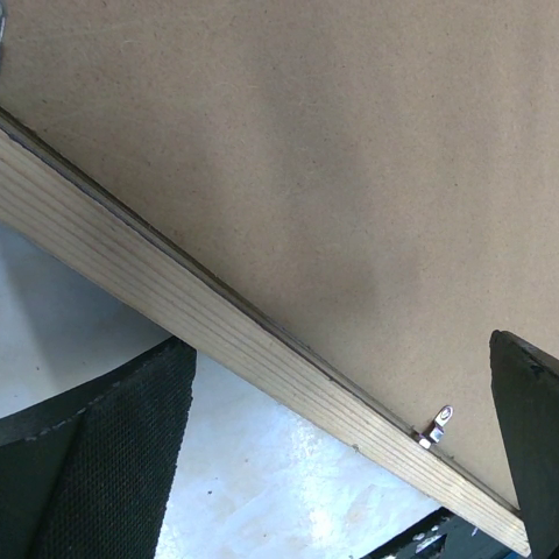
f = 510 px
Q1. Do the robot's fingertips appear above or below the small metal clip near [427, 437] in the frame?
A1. above

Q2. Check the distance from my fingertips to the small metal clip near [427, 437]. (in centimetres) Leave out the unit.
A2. 9.4

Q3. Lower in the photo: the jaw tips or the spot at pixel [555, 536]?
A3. the spot at pixel [555, 536]

